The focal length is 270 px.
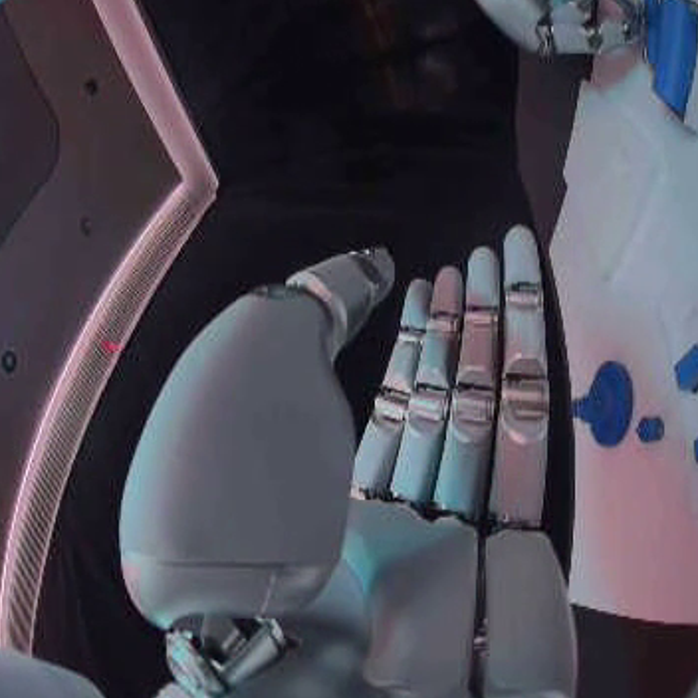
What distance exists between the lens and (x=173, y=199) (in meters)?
1.23

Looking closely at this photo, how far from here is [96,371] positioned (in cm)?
98.5

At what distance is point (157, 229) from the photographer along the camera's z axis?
3.829 feet

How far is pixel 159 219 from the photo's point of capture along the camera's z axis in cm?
117.9

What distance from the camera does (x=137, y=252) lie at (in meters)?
1.10

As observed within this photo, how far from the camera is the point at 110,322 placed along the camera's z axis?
102.3 centimetres

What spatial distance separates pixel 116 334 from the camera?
1.06 metres
